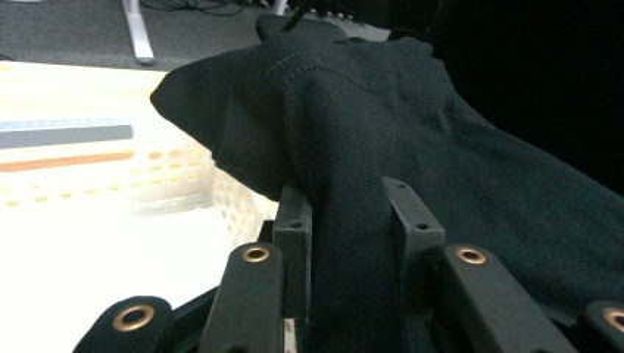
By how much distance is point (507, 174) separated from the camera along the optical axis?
153 mm

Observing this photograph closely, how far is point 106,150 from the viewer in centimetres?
22.0

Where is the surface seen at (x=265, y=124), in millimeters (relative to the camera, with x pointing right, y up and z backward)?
(-14, 16, -99)

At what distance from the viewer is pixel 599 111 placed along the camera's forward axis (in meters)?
0.95

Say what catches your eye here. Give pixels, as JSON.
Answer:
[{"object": "black fabric", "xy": [381, 147]}]

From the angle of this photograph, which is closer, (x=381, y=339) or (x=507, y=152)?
(x=381, y=339)

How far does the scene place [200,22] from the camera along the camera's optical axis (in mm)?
1680

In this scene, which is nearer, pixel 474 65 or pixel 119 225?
pixel 119 225

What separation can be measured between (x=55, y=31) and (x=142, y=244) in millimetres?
1497

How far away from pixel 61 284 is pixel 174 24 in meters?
1.69

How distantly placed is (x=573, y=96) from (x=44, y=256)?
1.32m

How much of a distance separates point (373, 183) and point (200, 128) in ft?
0.23

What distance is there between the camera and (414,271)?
0.07 meters

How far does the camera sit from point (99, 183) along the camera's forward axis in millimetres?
236

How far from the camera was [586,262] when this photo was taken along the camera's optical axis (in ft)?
0.35

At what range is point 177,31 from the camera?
61.20 inches

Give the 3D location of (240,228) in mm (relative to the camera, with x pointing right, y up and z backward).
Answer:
(-55, -42, -252)

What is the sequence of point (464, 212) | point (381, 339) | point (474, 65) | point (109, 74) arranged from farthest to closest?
point (474, 65), point (109, 74), point (464, 212), point (381, 339)
